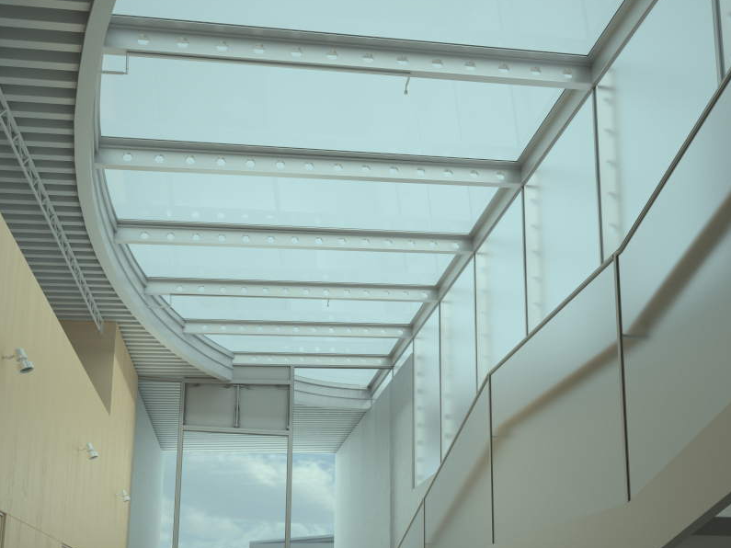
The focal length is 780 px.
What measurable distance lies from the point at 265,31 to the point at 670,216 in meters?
4.93

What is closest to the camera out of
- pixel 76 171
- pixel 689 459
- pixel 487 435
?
pixel 689 459

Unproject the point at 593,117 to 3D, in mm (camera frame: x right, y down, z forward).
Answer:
(2019, -1324, 7504)

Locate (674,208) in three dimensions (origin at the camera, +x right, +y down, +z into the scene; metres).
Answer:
(1.07, -0.22, 2.84)

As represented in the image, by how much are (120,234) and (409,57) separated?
14.4 feet

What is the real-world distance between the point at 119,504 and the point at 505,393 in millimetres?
9498

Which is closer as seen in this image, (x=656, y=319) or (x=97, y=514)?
(x=656, y=319)

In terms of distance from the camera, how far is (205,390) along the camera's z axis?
14503mm

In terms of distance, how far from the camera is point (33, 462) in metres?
6.71

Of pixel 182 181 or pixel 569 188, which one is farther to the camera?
pixel 182 181

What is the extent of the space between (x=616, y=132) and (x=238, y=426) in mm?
9324

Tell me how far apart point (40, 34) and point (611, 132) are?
4.50 metres

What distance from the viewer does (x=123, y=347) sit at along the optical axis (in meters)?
12.4

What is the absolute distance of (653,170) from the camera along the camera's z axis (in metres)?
6.28

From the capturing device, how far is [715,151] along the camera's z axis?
2649 mm

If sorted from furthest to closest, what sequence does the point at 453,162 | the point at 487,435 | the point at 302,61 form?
the point at 453,162 → the point at 302,61 → the point at 487,435

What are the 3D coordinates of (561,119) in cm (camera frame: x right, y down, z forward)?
(190, -142, 823)

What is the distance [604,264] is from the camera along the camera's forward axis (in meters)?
3.29

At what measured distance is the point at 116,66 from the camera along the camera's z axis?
740cm

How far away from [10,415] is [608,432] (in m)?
4.82

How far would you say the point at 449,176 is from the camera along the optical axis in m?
9.34

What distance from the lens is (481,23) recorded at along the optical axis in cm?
716

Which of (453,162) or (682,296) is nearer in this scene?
(682,296)
